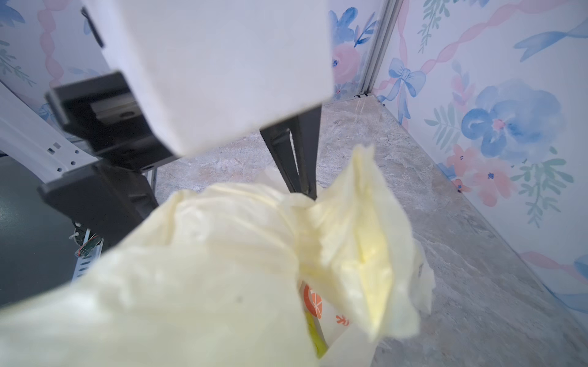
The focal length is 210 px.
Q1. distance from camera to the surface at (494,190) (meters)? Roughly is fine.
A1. The camera is 0.45 meters from the surface at (494,190).

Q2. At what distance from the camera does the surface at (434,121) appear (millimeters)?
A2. Approximately 538 millimeters.

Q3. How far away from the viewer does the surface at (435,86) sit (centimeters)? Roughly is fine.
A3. 51 centimeters.

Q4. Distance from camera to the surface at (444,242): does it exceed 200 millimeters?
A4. Yes.

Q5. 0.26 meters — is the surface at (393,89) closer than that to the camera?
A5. No.

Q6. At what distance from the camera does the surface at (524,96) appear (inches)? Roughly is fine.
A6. The camera is 15 inches from the surface at (524,96).

